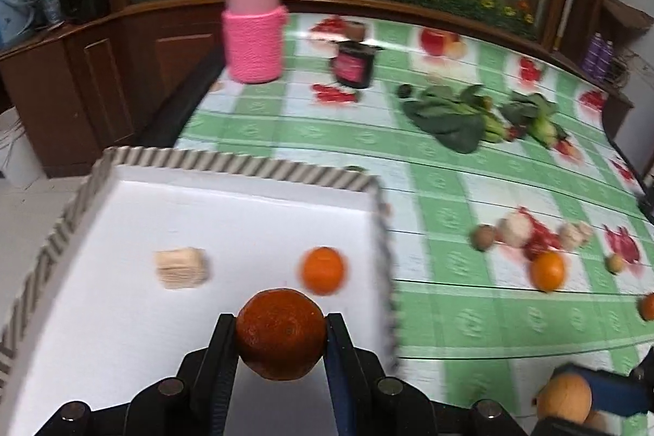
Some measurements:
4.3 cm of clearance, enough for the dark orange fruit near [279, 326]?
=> Yes.
